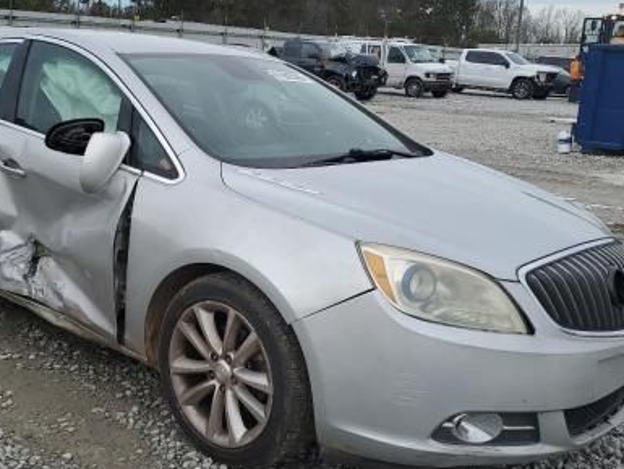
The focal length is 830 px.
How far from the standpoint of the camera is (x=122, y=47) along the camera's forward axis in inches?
151

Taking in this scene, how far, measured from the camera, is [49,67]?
3.94 metres

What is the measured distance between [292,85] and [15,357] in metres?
1.94

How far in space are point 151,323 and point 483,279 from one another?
4.34 feet

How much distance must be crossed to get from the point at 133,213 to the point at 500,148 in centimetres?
1238

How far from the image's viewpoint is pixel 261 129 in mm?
3675

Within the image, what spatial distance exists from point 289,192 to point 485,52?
102 ft

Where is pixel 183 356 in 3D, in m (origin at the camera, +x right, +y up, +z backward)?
(-0.49, -0.47, -3.16)

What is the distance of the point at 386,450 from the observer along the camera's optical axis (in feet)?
8.97

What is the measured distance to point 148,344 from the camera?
331 centimetres

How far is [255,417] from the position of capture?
9.71 feet

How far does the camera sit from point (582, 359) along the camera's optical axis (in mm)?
2830

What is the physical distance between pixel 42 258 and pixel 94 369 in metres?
0.60

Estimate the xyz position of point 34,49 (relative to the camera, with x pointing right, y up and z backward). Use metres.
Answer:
(-1.38, 0.92, -4.04)

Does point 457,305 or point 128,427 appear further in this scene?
point 128,427

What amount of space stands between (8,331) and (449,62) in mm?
31449

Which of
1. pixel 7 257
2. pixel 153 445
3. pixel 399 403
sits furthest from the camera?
pixel 7 257

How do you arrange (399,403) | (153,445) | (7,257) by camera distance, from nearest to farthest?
1. (399,403)
2. (153,445)
3. (7,257)

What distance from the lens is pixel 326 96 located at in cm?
439

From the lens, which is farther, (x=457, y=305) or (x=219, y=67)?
(x=219, y=67)

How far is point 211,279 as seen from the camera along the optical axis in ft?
9.84

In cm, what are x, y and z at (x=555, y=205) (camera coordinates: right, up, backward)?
(104, 12, -368)
